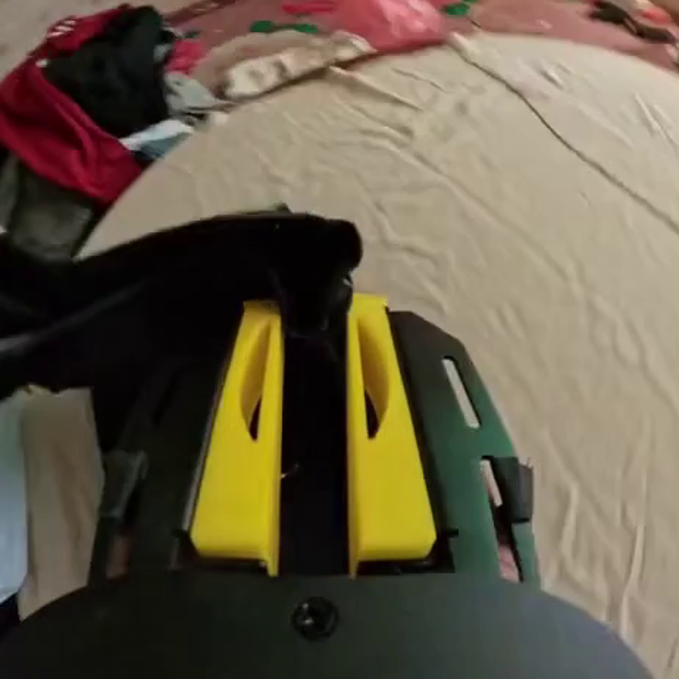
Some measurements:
<question>How far back from the lens is the beige sheet at (x=628, y=293)? I need it in mm. Return JSON.</question>
<answer>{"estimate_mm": 465}</answer>
<question>Based on this photo, what's the distance between point (x=94, y=210) and point (x=603, y=384)? I need it in mm. Return JSON.</question>
<answer>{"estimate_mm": 918}</answer>
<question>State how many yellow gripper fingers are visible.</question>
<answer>There are two yellow gripper fingers.</answer>
<question>Depth-wise, which is further back, point (x=496, y=379) or point (x=368, y=103)? Return JSON.</question>
<answer>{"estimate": "point (x=368, y=103)"}</answer>
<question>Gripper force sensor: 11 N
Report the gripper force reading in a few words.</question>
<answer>11 N</answer>
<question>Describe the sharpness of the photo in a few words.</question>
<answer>Somewhat soft and blurry.</answer>
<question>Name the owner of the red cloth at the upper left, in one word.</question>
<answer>Unknown</answer>
<question>Give an estimate of the distance between the beige sheet at (x=628, y=293) and point (x=496, y=379). I need it in mm. Return JSON.</question>
<answer>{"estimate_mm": 229}</answer>
